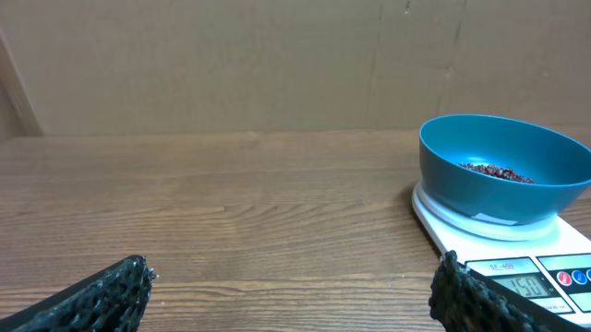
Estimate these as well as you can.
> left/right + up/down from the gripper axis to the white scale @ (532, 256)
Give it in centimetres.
The in-plane displacement from the gripper axis to the white scale @ (532, 256) amounts to 23.1 centimetres to the right and 13.5 centimetres down.
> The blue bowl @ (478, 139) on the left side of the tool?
no
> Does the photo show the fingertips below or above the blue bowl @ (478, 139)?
The fingertips appear below the blue bowl @ (478, 139) in the photo.
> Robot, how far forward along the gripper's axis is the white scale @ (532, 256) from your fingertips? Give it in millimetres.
The forward distance from the fingertips along the tool axis to the white scale @ (532, 256) is 152 millimetres.
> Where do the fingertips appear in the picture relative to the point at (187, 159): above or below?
The fingertips appear below the point at (187, 159) in the picture.
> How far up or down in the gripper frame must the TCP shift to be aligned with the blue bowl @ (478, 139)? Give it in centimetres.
The up/down move of the end effector in its own frame that lines it up with the blue bowl @ (478, 139) is 7.1 centimetres down.
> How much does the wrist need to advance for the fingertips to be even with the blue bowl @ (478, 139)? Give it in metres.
Only counting the approach direction, the blue bowl @ (478, 139) is forward of the fingertip plane by 0.306 metres.
